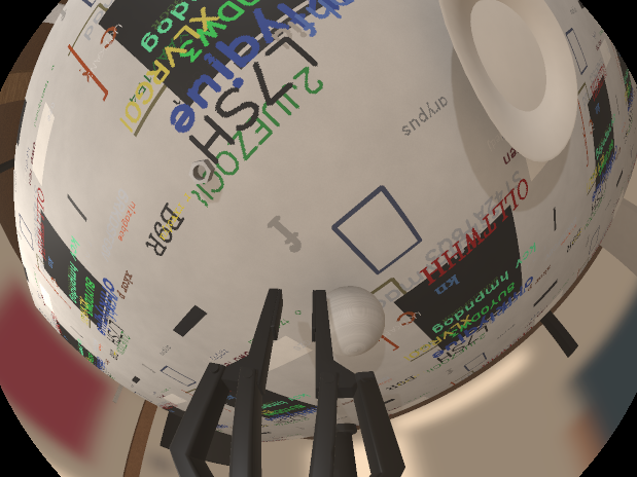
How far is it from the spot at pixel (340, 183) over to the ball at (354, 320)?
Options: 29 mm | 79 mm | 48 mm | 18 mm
79 mm
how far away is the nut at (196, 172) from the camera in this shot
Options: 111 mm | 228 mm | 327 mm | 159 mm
111 mm
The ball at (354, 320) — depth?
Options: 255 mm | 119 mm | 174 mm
119 mm
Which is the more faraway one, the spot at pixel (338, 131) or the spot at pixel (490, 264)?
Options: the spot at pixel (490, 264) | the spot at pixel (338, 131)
the spot at pixel (490, 264)
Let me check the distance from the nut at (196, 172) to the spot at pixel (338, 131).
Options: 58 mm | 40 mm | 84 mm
84 mm
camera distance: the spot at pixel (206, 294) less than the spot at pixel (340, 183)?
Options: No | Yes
No
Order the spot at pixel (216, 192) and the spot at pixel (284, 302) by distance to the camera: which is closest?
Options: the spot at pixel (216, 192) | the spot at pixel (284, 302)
the spot at pixel (216, 192)
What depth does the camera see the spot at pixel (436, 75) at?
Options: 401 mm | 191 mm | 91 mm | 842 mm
91 mm
